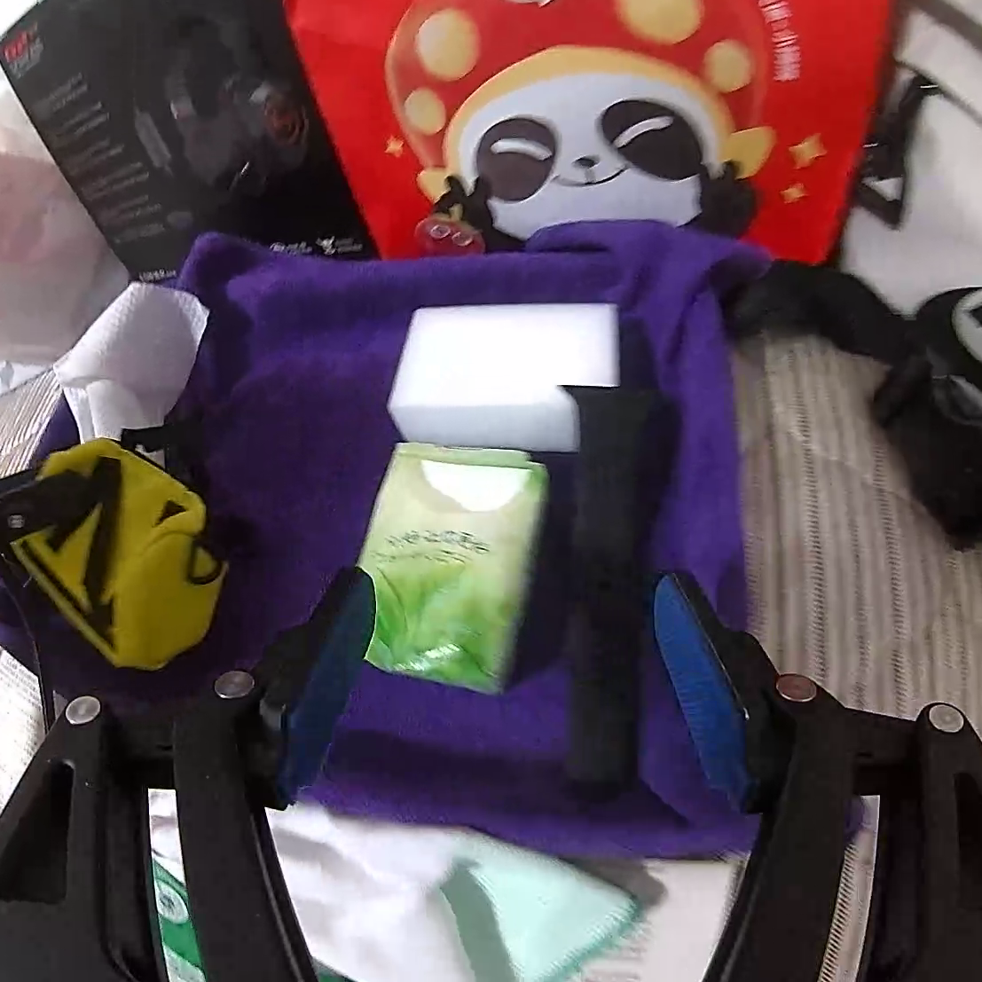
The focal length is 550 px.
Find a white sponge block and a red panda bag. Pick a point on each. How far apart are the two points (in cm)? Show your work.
White sponge block: at (505, 377), depth ≈ 19.0 cm
Red panda bag: at (593, 40), depth ≈ 15.5 cm
Gap in the image plane ≈ 12.4 cm
Depth gap = 19.0 − 15.5 = 3.5 cm
Straight-line distance = √(gap in the image plane² + depth gap²) = √(12.4² + 3.5²) = 12.9 cm
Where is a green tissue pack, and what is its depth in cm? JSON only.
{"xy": [456, 554], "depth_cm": 16.3}
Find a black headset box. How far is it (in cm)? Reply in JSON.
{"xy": [168, 102], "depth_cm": 19.7}
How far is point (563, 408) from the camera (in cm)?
18.3
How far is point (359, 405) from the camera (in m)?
0.23
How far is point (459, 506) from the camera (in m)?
0.17
